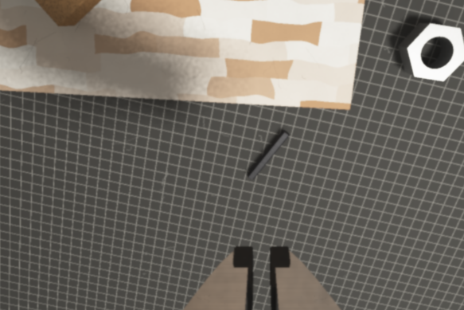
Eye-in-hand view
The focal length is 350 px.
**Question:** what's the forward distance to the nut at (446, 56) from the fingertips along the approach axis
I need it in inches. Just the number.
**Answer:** 4.3

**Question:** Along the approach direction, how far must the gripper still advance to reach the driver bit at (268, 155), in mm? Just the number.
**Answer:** 117

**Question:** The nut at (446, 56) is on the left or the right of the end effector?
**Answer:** right

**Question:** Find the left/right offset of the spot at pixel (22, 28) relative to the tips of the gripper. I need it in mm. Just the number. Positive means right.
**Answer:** -160

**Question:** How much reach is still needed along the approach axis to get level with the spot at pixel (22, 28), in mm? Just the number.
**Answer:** 124

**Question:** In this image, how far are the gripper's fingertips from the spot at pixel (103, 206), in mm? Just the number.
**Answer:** 184

